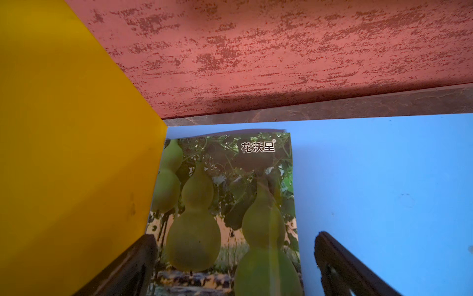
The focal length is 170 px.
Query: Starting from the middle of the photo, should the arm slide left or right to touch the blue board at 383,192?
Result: right
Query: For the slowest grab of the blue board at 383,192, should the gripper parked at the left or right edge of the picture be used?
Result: left
